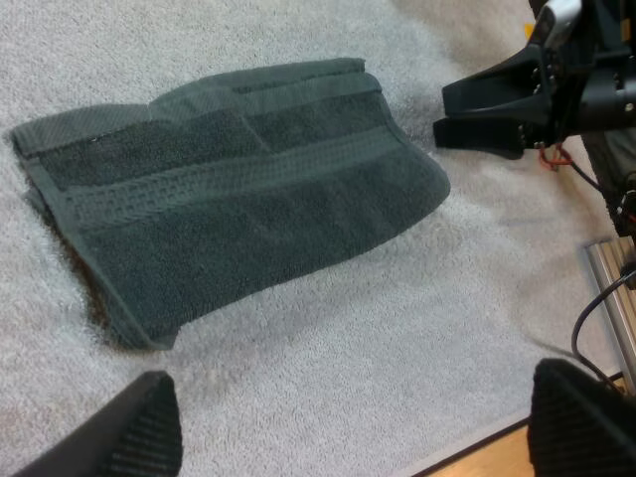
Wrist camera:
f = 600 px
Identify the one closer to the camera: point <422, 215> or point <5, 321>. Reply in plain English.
Looking at point <422, 215> and point <5, 321>, the camera sits closer to point <5, 321>.

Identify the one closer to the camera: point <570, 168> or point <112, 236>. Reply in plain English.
Looking at point <570, 168> and point <112, 236>, the camera sits closer to point <112, 236>.

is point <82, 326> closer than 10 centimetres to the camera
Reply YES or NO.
NO

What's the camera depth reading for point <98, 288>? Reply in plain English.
The camera is separated from point <98, 288> by 32.4 centimetres.

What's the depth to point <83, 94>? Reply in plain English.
The camera is separated from point <83, 94> by 35.8 centimetres.

